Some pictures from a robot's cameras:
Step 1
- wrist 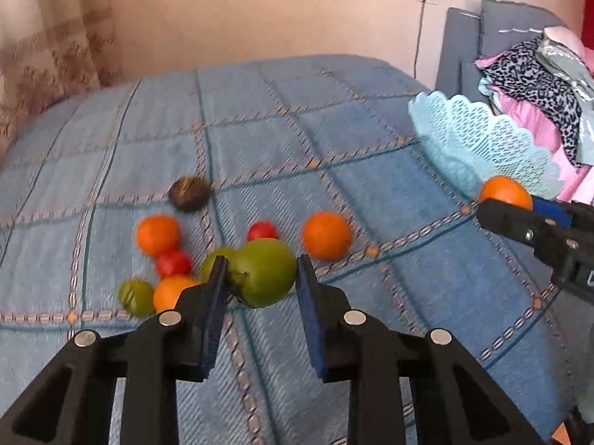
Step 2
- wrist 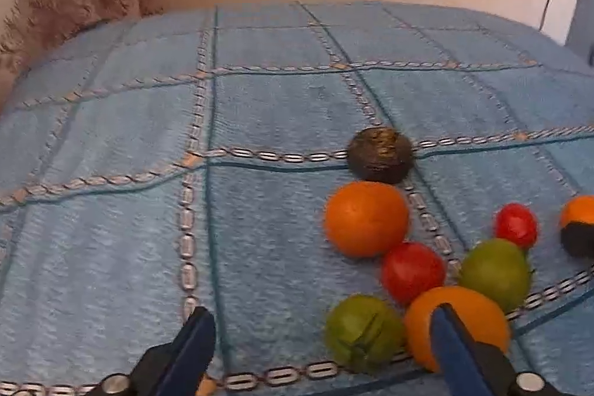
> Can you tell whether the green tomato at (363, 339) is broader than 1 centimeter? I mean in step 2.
yes
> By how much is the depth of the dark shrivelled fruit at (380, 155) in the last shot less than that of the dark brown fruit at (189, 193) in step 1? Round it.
6 centimeters
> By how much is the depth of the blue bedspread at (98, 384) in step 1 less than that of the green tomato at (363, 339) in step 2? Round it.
7 centimeters
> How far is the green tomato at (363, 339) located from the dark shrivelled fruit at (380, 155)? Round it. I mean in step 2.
11 centimeters
